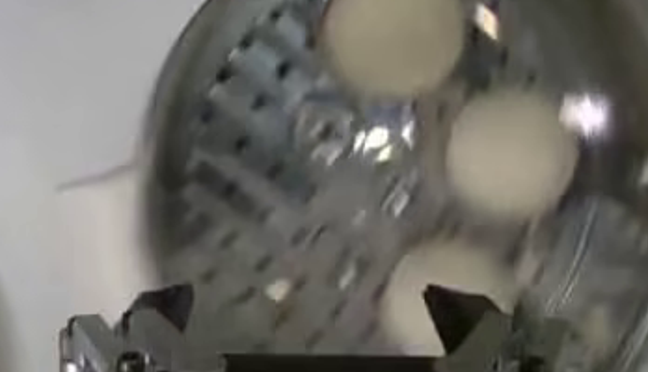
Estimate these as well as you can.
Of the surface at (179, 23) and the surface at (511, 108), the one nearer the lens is the surface at (511, 108).
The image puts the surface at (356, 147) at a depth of 367 millimeters.
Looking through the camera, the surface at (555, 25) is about 371 millimeters away.
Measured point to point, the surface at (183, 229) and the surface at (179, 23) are 197 millimeters apart.
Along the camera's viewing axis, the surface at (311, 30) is 342 millimeters out.
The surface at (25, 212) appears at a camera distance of 444 millimeters.
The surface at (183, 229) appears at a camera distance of 337 millimeters.
